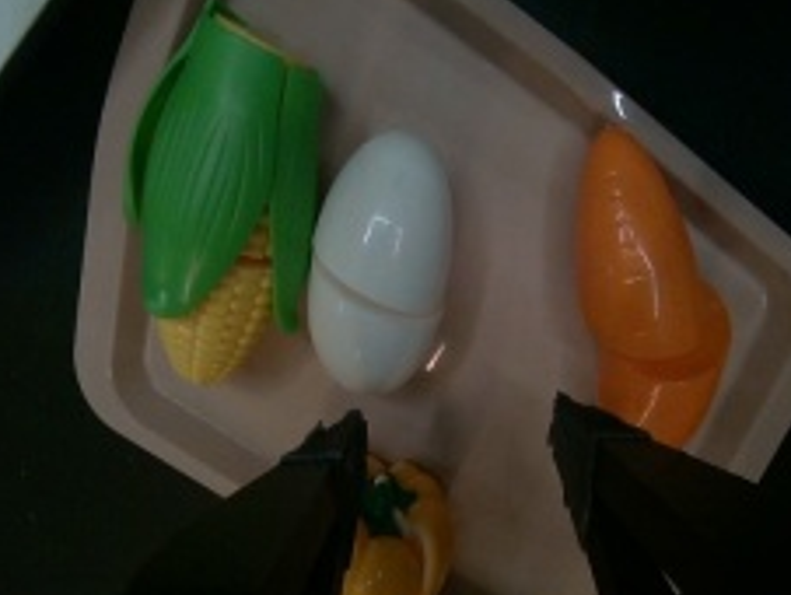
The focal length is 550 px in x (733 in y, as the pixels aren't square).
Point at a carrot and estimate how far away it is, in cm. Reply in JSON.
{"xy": [638, 271], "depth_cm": 15.4}
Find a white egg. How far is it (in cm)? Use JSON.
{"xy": [383, 257], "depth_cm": 14.5}
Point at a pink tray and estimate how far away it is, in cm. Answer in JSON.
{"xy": [512, 131], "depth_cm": 16.6}
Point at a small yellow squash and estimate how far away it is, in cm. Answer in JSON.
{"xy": [390, 586], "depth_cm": 16.1}
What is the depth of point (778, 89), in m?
0.161
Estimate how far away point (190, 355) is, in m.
0.157
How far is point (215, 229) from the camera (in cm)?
14.3
